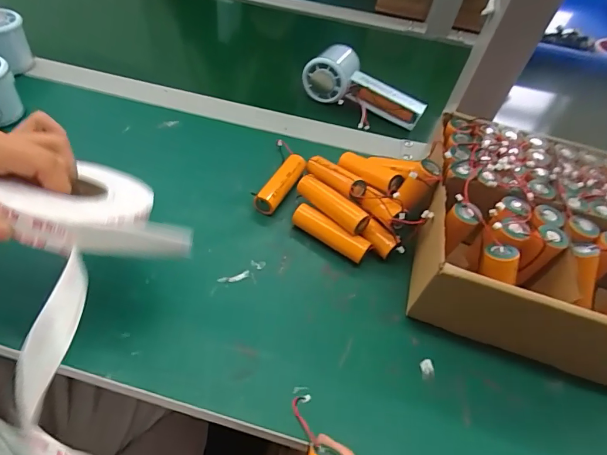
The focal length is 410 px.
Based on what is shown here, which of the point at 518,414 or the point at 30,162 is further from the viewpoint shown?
the point at 518,414

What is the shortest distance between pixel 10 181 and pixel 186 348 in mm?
163

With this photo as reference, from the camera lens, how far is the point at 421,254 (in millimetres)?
343

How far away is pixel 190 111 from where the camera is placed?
1.548 feet

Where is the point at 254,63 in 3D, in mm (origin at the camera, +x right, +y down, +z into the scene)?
(-123, -415, 989)

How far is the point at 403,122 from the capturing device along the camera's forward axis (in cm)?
50.9

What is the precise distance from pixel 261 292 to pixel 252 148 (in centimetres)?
18.0

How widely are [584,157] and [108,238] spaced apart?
0.405m

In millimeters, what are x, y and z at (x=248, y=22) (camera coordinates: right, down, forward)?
(-121, -455, 865)

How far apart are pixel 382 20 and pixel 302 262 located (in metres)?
0.545

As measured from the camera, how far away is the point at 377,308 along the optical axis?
0.341m

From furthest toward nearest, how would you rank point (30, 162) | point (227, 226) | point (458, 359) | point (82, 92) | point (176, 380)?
point (82, 92) → point (227, 226) → point (458, 359) → point (176, 380) → point (30, 162)

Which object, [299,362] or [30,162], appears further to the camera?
[299,362]

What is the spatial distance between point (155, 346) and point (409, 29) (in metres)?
0.640

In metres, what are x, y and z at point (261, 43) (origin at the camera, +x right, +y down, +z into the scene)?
(-0.100, -0.433, 0.922)

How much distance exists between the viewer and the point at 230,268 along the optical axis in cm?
34.4

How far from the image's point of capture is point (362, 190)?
0.372 meters

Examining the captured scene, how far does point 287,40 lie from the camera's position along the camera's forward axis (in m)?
0.886

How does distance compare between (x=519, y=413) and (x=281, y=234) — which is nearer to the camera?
(x=519, y=413)

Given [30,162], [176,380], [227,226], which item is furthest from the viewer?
[227,226]

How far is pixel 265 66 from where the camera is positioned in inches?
38.99

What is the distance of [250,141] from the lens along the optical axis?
1.477 ft

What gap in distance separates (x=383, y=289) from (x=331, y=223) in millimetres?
71
